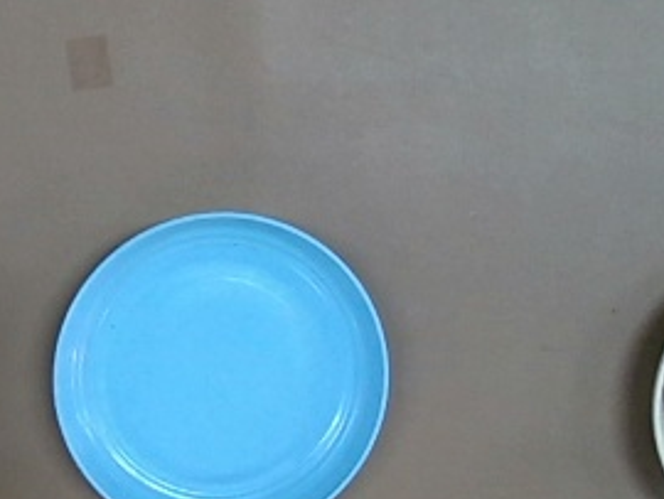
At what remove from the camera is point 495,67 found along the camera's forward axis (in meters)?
0.605

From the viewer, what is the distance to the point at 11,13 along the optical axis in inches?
21.23

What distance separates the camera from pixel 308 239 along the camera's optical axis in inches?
22.22

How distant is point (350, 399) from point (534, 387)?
122 mm

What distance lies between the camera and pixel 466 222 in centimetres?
60.8

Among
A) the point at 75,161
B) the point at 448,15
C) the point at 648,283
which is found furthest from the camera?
the point at 648,283

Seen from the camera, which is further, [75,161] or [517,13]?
[517,13]

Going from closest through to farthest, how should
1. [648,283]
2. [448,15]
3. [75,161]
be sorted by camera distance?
[75,161], [448,15], [648,283]

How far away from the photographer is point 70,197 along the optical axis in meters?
0.553

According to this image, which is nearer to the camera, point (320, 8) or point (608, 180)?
point (320, 8)

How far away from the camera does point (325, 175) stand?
0.586 metres

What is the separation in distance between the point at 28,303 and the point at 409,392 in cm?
24.2

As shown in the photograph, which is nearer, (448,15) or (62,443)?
(62,443)

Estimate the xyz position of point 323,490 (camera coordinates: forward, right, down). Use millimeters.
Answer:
(580, -6, 147)

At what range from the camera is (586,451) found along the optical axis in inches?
24.99

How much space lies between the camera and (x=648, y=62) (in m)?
0.626

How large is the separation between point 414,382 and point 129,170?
0.721 feet

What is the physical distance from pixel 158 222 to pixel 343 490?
0.204 m

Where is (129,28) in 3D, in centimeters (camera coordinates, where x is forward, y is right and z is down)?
(55.5, -11.9, -13.0)

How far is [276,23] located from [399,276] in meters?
0.170

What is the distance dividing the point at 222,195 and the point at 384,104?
0.368ft

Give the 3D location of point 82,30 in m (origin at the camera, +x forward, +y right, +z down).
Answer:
(0.549, -0.146, -0.128)

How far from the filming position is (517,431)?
62.4cm
